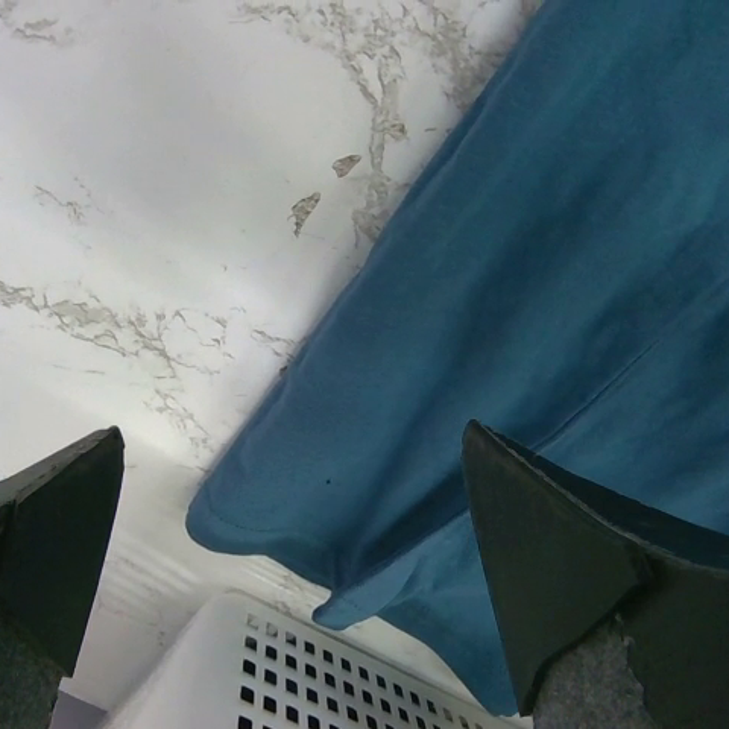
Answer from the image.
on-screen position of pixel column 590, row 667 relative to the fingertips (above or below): below
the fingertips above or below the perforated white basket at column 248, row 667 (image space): above
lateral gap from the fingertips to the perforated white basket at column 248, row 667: 1.8cm to the left
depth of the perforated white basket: 25.1cm
